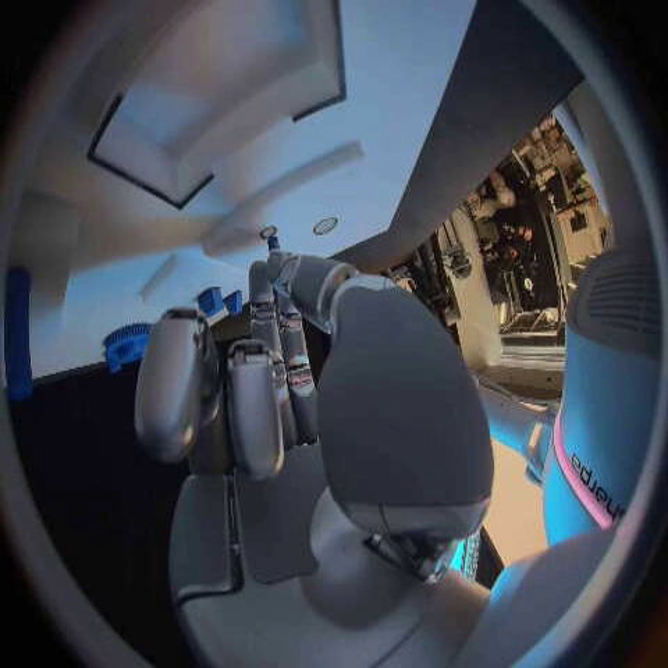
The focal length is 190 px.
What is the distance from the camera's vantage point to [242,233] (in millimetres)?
109

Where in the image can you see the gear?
(125,344)

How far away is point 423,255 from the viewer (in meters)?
0.534

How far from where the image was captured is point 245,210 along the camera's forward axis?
0.094m

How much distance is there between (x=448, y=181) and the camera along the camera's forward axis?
0.160m

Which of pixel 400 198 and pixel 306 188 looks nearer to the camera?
pixel 306 188

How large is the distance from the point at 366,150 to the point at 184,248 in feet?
0.401

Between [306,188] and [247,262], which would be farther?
[247,262]

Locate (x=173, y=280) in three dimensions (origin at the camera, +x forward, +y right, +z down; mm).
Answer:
(112, -120, -33)

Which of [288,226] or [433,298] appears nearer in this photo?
[288,226]

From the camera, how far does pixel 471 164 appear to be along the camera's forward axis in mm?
134

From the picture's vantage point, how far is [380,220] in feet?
0.667

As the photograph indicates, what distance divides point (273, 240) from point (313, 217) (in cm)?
3.5

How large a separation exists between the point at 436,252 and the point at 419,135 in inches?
23.32

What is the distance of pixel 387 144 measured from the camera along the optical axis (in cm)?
8.9

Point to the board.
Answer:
(84, 298)

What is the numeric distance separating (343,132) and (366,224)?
134mm

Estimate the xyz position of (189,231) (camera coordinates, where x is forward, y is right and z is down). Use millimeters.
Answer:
(85, -81, -47)

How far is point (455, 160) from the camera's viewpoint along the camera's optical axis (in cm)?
12.4
